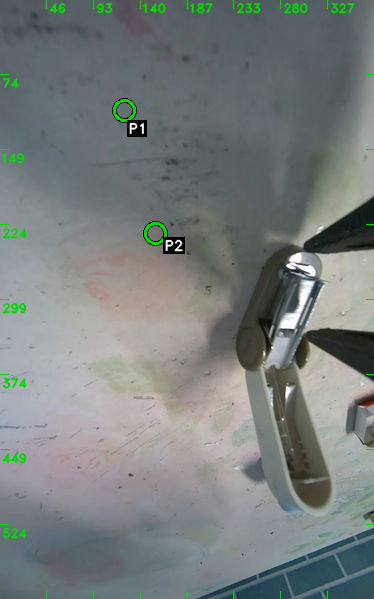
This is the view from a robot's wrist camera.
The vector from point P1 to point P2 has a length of 41 mm.
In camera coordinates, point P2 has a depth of 90 mm.
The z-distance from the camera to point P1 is 70 mm.
